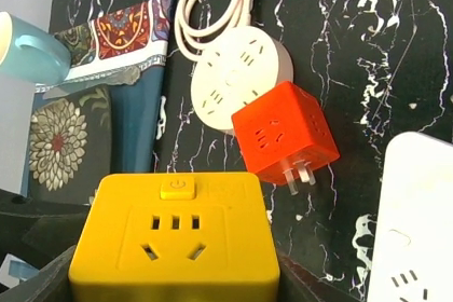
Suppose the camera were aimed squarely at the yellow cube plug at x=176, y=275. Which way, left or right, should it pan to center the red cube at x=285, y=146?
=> Right
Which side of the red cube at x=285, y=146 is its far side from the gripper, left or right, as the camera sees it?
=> Right
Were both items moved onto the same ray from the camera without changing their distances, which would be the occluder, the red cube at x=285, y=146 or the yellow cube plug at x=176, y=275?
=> The yellow cube plug
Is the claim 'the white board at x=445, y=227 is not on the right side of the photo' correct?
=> No
